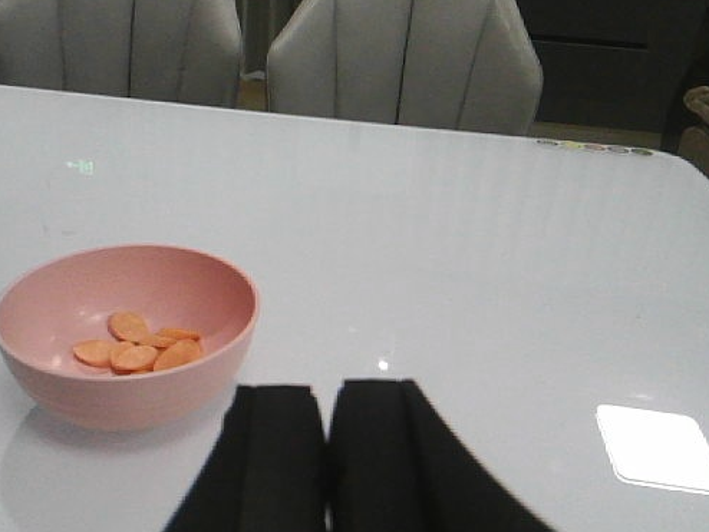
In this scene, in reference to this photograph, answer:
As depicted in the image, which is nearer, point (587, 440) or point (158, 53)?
point (587, 440)

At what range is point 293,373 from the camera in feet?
1.37

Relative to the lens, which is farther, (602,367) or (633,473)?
(602,367)

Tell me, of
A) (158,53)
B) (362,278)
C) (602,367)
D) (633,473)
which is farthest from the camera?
(158,53)

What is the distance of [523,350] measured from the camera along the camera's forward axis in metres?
0.47

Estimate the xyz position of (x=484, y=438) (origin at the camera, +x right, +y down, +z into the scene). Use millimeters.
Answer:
(69, 92, 389)

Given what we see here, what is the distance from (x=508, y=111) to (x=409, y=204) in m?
0.63

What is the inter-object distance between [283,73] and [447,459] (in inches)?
47.06

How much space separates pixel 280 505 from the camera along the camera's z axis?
9.0cm

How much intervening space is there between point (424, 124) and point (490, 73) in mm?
151

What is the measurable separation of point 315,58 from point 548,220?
28.42 inches

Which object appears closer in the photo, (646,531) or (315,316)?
(646,531)

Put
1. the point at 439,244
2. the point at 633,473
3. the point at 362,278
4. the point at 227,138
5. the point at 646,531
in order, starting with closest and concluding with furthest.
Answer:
the point at 646,531
the point at 633,473
the point at 362,278
the point at 439,244
the point at 227,138

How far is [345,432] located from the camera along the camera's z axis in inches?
4.15

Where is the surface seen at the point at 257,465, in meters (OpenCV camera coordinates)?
(-0.013, 0.027, 0.097)

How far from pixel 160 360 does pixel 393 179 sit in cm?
39.5

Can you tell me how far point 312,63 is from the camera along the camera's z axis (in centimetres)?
125.8

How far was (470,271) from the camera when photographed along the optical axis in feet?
1.84

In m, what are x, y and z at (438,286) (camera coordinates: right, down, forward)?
(0.063, 0.015, 0.535)

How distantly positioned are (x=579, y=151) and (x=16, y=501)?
0.73 meters

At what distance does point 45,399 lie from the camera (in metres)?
0.32

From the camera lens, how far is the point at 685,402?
1.440ft

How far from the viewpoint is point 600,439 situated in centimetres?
40.0
